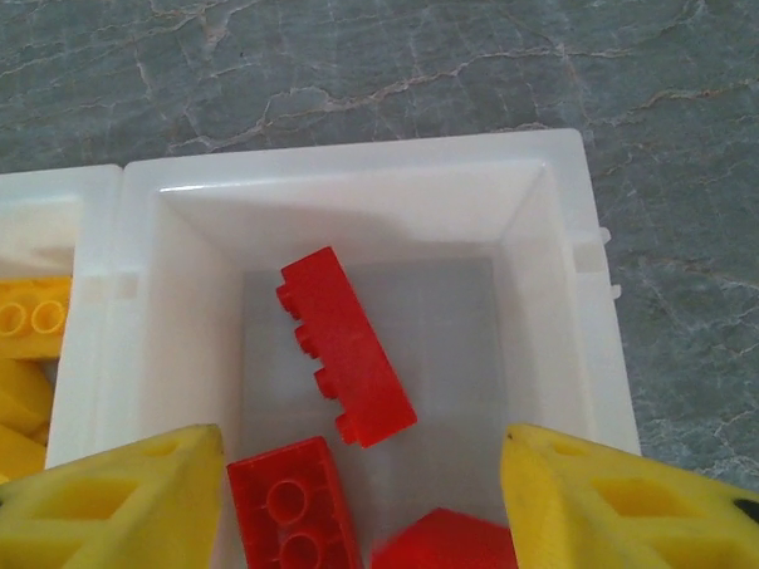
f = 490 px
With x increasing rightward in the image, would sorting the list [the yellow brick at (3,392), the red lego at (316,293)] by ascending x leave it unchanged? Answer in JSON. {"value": "yes"}
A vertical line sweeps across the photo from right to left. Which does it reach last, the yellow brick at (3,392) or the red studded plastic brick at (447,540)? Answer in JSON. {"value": "the yellow brick"}
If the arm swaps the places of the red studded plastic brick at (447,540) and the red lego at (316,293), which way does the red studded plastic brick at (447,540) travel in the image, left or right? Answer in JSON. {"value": "left"}
